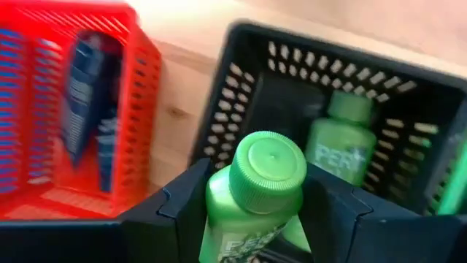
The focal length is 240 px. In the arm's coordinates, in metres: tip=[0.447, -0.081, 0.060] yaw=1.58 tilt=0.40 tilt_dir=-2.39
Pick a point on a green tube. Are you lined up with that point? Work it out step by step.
Green tube: at (259, 191)
Going straight down, the gripper lands at: (255, 170)
Error right in the picture ≈ 0.007 m
Error up in the picture ≈ 0.000 m
Picture right, in the arm's axes = (cos(yaw), sin(yaw)) = (cos(1.58), sin(1.58)) = (-0.009, 1.000)
Picture up, in the arm's axes = (-sin(yaw), cos(yaw)) = (-1.000, -0.009)
Move = error right × picture right + error up × picture up = 0.007 × (-0.009, 1.000) + 0.000 × (-1.000, -0.009) = (0.000, 0.007) m
New position = tip + move = (0.447, -0.081) + (0.000, 0.007) = (0.447, -0.074) m
Distance to move = √(0.000² + 0.007²) = 0.007 m
Lined up (within 0.02 m)? 0.007 < 0.02, so yes
